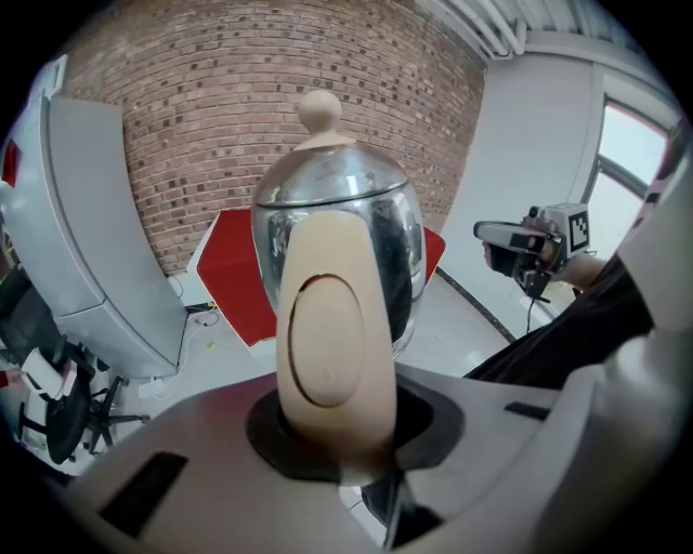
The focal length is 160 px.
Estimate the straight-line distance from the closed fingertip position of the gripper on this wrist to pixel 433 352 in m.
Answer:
1.267

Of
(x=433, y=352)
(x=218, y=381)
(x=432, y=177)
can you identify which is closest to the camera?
(x=218, y=381)

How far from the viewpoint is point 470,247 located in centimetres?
146.0

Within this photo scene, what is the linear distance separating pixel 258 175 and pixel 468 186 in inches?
73.82

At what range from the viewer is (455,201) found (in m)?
1.496

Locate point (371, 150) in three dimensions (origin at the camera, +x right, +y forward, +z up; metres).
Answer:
(0.018, 0.096, 0.089)

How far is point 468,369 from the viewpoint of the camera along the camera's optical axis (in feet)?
3.227

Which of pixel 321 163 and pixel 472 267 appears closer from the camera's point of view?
pixel 321 163

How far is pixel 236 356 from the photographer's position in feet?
2.969

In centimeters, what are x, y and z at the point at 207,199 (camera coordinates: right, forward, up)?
(-82.5, 73.6, 46.7)

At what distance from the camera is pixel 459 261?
1.599m

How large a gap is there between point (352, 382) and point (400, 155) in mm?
1418

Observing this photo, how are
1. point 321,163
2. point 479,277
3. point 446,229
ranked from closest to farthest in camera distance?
point 321,163 → point 479,277 → point 446,229

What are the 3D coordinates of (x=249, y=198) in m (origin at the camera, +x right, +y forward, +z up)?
(-0.593, 0.853, 0.488)

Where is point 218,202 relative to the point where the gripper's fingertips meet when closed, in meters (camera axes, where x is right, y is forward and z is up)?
(-0.781, 0.670, 0.508)

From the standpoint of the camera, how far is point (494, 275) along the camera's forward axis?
4.156ft

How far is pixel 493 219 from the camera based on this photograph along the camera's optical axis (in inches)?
46.65

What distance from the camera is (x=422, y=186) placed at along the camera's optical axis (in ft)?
4.158

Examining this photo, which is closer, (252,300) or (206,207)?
(252,300)

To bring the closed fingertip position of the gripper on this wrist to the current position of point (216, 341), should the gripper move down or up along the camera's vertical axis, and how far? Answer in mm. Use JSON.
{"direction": "down", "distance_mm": 399}

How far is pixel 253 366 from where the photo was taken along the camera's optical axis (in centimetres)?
88.4

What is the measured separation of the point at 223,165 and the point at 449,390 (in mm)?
1173

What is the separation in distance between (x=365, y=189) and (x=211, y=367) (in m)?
1.307

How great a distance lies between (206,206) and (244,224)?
39.3cm

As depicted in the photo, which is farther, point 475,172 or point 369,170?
point 475,172

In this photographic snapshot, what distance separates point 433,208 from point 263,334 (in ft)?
5.884

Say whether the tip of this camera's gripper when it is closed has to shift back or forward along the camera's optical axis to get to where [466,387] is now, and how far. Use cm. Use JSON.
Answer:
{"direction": "back", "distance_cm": 5.2}
